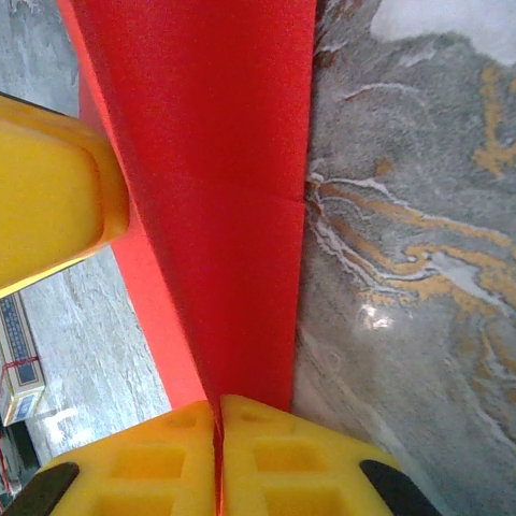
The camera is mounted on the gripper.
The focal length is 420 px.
Give the lateral move that would center the gripper on the red paper sheet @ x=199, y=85. -> 0.4 cm to the left
How much higher or lower than the tool line is the red paper sheet, as seen by the wrist camera? -> 6.8 cm up
Project the fingertip-to-red paper sheet vector onto the approach axis: how long is it? -> 0.9 cm
